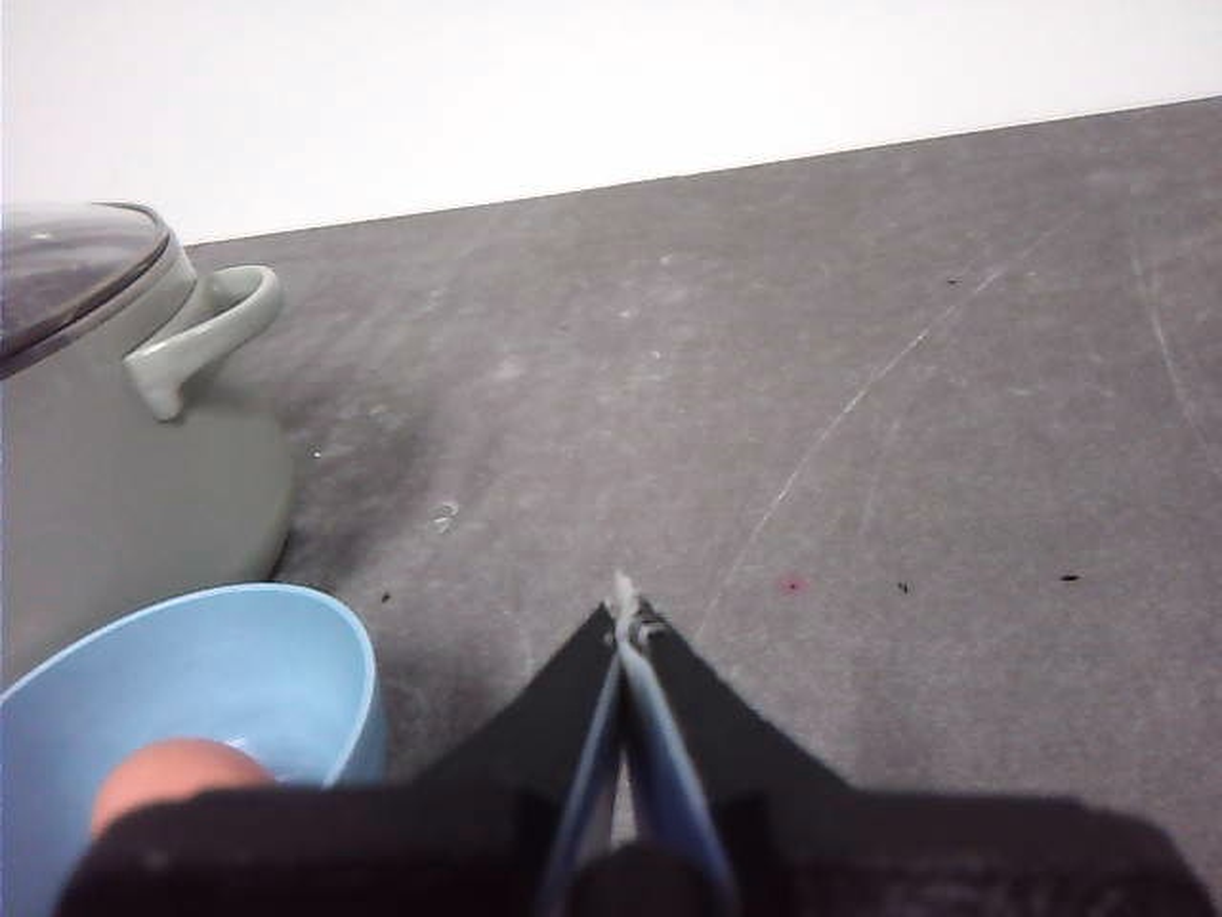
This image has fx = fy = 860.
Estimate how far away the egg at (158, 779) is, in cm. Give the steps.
Actual size ~ 4.2 cm
Opposite edges: (97, 798), (243, 754)
Size in pixels = sqrt((243 - 97)**2 + (798 - 754)**2) = 152 px
Depth = focal length * actual size / size in pixels = 860 * 4.2 / 152 = 23.8 cm
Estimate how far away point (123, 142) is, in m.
0.81
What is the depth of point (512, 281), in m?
0.61
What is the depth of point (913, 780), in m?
0.24
